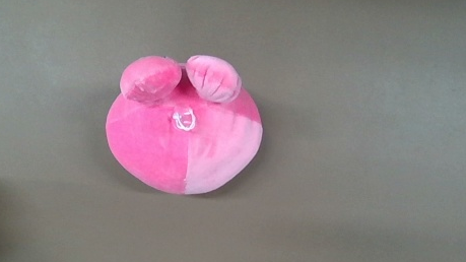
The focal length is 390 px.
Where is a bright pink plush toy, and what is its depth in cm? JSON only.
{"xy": [185, 129], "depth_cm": 39.0}
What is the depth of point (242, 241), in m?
0.56
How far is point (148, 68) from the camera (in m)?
0.35
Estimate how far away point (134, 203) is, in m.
0.56
